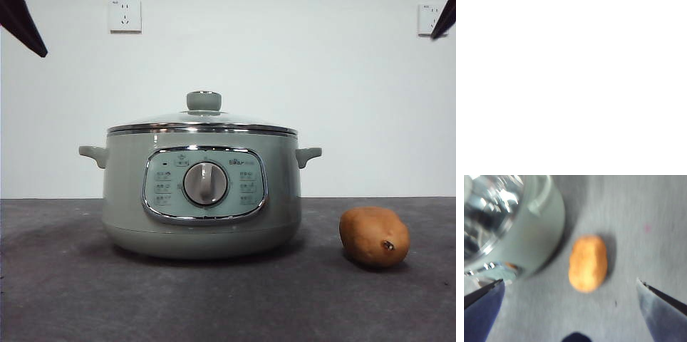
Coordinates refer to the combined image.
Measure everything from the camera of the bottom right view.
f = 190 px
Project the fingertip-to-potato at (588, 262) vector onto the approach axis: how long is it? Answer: Approximately 14.2cm.
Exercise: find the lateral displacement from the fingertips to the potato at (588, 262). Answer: Probably 2.2cm right.
